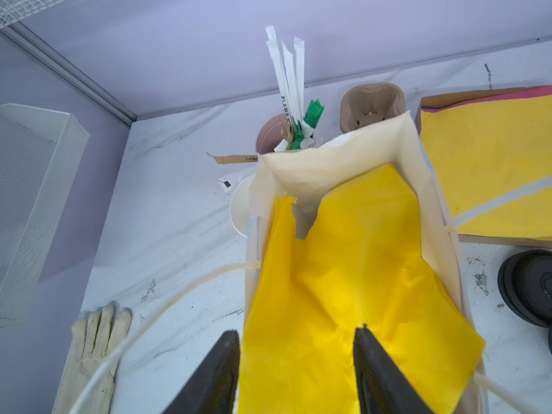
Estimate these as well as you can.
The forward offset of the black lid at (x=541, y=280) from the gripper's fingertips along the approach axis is 0.158 m.
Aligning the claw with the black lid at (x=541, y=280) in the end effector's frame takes 0.308 m to the right and 0.122 m down.
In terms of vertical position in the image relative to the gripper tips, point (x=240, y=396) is further down.
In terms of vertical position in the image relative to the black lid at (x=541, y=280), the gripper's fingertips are further down.
